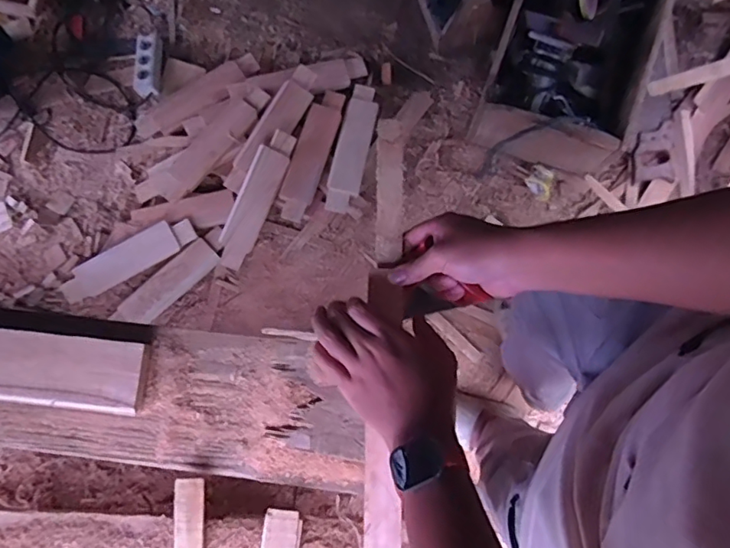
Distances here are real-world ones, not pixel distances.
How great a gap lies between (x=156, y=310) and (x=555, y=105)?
1.03 metres

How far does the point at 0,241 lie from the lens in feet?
4.30

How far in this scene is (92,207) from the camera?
4.405ft

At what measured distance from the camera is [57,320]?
630 millimetres

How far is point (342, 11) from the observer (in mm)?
1461

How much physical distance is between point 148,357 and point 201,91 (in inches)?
38.34

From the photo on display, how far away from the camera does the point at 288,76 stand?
1336 millimetres

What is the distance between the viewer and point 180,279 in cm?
129.3

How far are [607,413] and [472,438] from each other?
776 mm

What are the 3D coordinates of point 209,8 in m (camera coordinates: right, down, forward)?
(-0.419, -0.713, 1.451)

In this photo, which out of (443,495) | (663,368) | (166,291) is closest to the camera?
(443,495)

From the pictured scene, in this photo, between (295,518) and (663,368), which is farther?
(295,518)

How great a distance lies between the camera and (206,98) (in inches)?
54.23

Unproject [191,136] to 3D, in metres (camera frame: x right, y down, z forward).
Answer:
(-0.435, -0.345, 1.355)

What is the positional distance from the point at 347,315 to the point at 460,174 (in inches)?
35.86

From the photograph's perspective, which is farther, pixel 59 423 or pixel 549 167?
pixel 549 167

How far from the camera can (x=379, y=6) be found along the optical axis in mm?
1443

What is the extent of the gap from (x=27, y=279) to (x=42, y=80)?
1.677 feet

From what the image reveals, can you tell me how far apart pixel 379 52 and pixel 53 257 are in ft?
3.19

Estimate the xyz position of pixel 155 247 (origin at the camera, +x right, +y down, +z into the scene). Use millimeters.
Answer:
(-508, -64, 1310)

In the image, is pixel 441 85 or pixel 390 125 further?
pixel 441 85

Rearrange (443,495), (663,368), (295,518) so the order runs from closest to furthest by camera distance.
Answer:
(443,495) < (663,368) < (295,518)

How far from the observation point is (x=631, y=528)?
13.64 inches
